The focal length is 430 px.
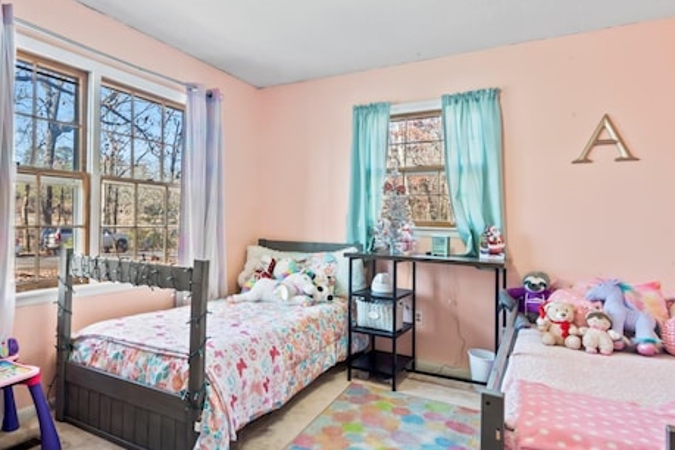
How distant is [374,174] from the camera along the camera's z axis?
371cm

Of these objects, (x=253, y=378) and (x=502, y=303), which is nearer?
(x=253, y=378)

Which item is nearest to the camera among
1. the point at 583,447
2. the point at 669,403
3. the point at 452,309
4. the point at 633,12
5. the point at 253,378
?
the point at 583,447

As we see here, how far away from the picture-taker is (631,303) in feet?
8.94

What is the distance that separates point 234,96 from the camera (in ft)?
13.0

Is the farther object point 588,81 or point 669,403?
point 588,81

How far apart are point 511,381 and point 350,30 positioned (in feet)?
7.86

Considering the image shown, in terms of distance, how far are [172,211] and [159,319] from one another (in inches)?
39.2

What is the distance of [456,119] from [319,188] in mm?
1326

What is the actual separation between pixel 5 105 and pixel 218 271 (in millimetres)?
1919

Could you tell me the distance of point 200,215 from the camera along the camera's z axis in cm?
338

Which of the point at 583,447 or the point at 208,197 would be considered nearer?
the point at 583,447

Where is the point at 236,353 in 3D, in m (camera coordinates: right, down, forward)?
(-0.53, 0.67, 2.22)

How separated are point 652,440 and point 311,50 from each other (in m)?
3.04

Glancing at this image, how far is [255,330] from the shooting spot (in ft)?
8.30

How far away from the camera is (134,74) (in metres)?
2.96

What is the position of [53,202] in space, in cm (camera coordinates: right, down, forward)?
(-179, -14, 254)

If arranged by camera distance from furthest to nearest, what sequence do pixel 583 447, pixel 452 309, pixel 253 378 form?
pixel 452 309 > pixel 253 378 > pixel 583 447

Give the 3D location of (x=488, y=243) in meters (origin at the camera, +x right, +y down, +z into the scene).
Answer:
(1.08, 0.13, 3.26)

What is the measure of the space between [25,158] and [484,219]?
10.3 ft

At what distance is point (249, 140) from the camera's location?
418 centimetres

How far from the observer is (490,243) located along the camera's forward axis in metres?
3.26

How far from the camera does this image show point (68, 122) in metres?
2.60
